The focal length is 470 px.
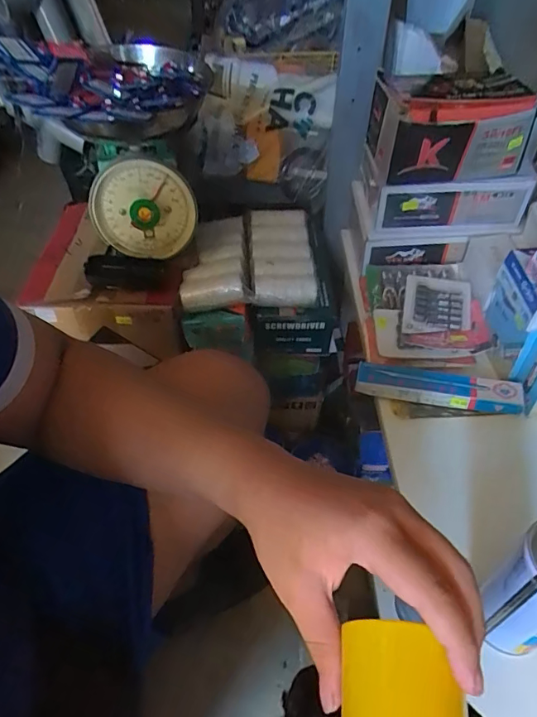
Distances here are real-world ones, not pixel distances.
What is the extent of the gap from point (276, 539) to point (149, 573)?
193 millimetres

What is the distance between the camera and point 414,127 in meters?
0.635

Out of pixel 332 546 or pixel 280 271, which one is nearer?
pixel 332 546

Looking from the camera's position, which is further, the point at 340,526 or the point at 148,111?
the point at 148,111

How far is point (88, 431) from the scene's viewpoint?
37.0 cm

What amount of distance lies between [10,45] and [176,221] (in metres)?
0.259

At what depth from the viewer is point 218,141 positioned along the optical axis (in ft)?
2.784

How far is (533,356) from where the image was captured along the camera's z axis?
57.4cm

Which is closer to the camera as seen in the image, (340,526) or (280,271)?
(340,526)

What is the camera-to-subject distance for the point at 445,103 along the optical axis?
2.165 feet

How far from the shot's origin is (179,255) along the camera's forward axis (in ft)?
2.418

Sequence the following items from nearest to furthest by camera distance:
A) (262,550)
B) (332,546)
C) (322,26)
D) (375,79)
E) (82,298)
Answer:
(332,546) < (262,550) < (82,298) < (375,79) < (322,26)

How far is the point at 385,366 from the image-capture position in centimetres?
63.6

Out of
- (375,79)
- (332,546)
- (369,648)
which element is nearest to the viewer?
(369,648)

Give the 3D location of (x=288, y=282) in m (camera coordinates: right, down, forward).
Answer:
(0.029, -0.111, 0.700)

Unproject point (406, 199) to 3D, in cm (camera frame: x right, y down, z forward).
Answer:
(20.6, -23.5, 71.1)

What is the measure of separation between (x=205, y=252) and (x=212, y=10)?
1571 mm

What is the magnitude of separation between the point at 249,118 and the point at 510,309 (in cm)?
54.7

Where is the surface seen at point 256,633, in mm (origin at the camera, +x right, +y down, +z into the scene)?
(-21, 461, 755)

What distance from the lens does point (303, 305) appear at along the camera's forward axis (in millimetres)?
698

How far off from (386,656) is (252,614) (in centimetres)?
63.4

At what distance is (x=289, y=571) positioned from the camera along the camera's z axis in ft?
0.851

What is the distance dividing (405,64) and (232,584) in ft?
3.451
